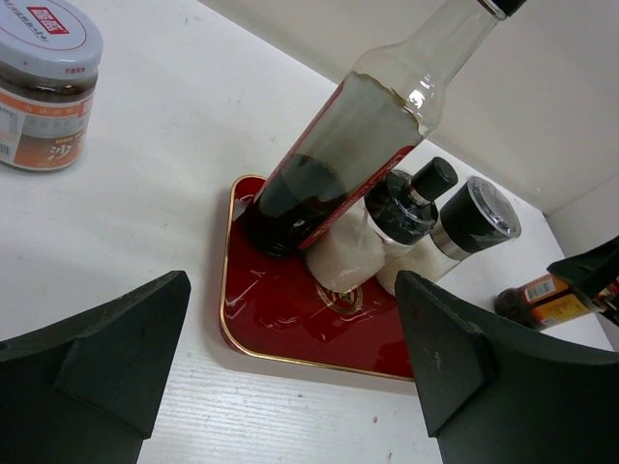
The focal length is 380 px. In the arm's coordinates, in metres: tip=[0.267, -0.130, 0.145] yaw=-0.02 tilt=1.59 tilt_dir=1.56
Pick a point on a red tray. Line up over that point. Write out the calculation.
Red tray: at (278, 316)
Spot straight below the gripper: (177, 380)
Offset right in the image ≈ 0.066 m
Offset up in the image ≈ 0.062 m
Image right, in the arm's axes = (cos(yaw), sin(yaw)) = (cos(-0.02), sin(-0.02)) = (1.000, -0.020)
Image up, in the arm's axes = (-sin(yaw), cos(yaw)) = (0.020, 1.000)
Move = offset right × image right + offset up × image up = 0.066 × (1.000, -0.020) + 0.062 × (0.020, 1.000) = (0.067, 0.061) m
Goal = tip + move = (0.267, -0.130) + (0.067, 0.061) = (0.334, -0.069) m
Distance to move = √(0.067² + 0.061²) = 0.091 m
Lined up before the move (within 0.02 m)? 0.091 ≥ 0.02, so no
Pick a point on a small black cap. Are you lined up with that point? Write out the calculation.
Small black cap: at (437, 176)
Spot straight below the gripper: (177, 380)
Offset right in the image ≈ 0.107 m
Offset up in the image ≈ 0.117 m
Image right, in the arm's axes = (cos(yaw), sin(yaw)) = (cos(-0.02), sin(-0.02)) = (1.000, -0.020)
Image up, in the arm's axes = (-sin(yaw), cos(yaw)) = (0.020, 1.000)
Move = offset right × image right + offset up × image up = 0.107 × (1.000, -0.020) + 0.117 × (0.020, 1.000) = (0.109, 0.115) m
Goal = tip + move = (0.267, -0.130) + (0.109, 0.115) = (0.376, -0.015) m
Distance to move = √(0.109² + 0.115²) = 0.158 m
Lined up (within 0.02 m)? 0.158 ≥ 0.02, so no
